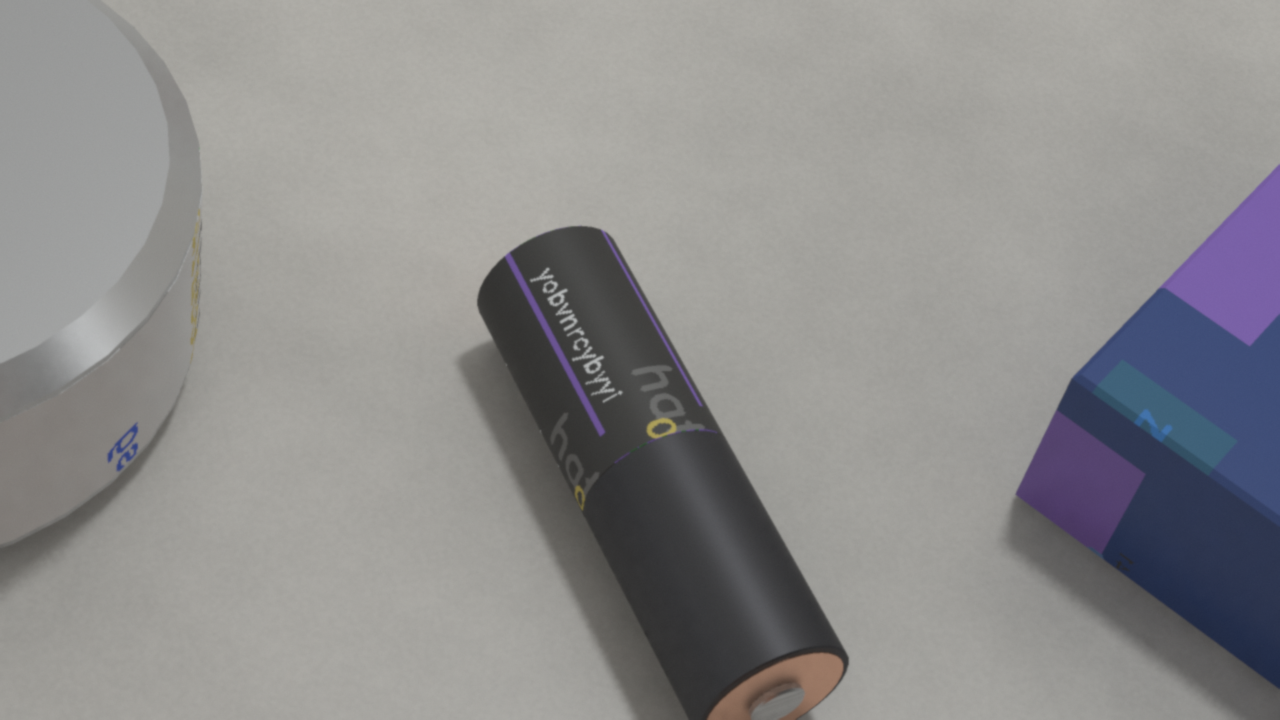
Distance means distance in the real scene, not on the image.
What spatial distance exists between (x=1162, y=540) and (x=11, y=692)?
0.486 feet

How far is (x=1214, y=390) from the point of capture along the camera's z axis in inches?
12.52

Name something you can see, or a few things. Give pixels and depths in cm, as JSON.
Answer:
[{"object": "battery", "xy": [659, 482], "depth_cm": 30.5}]

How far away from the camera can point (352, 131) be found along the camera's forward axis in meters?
0.36

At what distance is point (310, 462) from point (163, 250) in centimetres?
3.9

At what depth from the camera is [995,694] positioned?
1.043 feet

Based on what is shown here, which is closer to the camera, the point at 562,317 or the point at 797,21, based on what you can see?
the point at 562,317

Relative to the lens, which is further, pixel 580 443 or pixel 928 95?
pixel 928 95

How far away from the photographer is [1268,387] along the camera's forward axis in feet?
1.05

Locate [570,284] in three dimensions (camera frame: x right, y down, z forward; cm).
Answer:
(-0.9, -1.0, 32.2)

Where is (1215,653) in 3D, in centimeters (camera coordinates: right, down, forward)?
(7.7, 3.9, 32.7)

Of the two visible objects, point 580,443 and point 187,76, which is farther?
point 187,76

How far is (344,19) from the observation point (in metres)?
0.37

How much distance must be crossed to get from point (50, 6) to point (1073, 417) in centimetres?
14.4

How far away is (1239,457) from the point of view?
1.023 feet

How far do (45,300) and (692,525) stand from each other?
0.270 feet

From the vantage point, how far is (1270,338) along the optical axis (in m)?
0.33

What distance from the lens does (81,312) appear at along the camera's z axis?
0.29 m
